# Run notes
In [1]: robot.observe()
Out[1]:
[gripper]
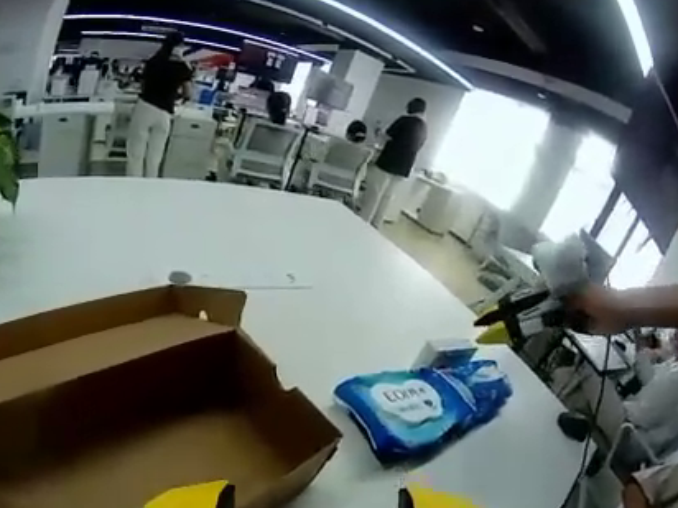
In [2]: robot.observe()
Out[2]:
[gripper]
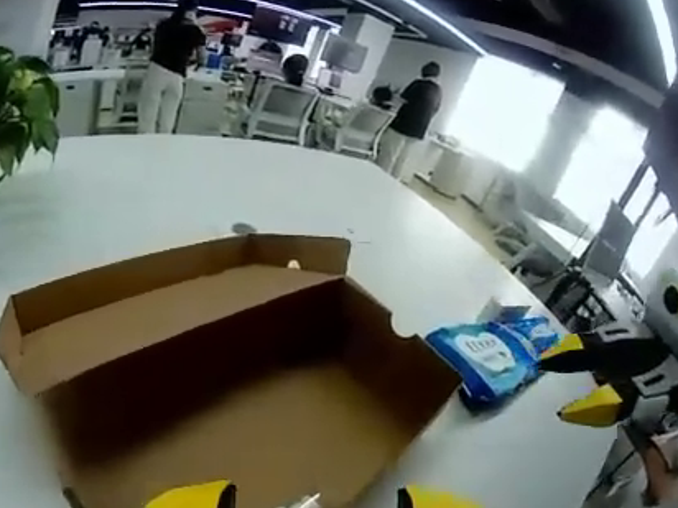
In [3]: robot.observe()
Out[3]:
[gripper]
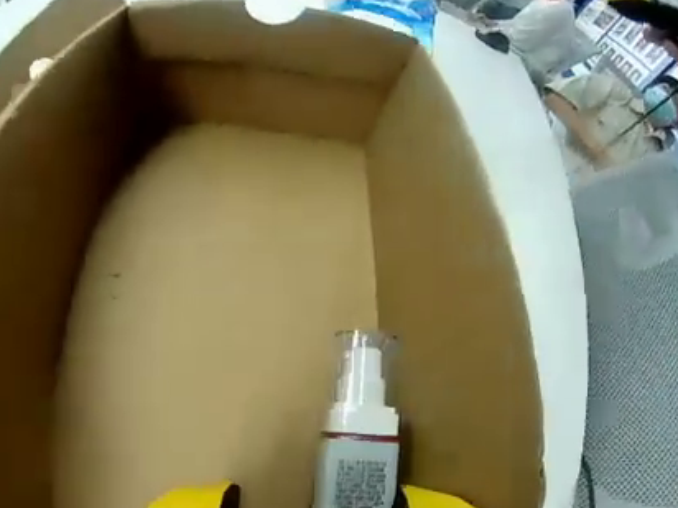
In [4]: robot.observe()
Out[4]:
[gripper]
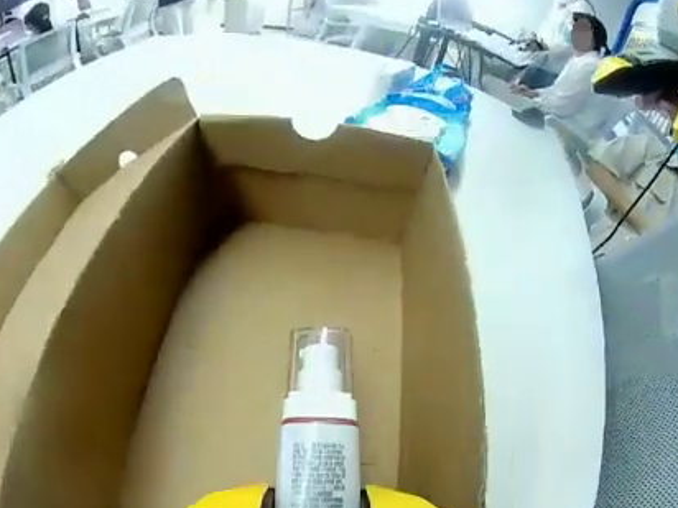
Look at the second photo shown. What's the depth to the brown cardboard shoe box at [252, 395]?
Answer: 0.28m
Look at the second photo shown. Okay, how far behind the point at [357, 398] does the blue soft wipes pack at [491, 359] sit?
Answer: 0.08m
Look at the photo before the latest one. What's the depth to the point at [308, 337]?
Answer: 0.15m
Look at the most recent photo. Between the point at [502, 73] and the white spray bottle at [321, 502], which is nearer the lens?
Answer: The white spray bottle at [321, 502]
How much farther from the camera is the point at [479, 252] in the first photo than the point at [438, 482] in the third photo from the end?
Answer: 4.12m
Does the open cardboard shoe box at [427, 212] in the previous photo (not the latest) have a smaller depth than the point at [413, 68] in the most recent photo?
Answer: Yep
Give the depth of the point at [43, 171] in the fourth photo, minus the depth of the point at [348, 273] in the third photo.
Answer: 0.14m
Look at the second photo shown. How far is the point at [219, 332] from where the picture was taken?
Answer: 0.25m
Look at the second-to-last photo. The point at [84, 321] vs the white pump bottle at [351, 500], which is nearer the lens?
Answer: The white pump bottle at [351, 500]
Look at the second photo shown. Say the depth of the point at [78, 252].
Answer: 0.36m
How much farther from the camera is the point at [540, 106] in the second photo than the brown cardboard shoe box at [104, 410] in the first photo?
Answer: 3.54m
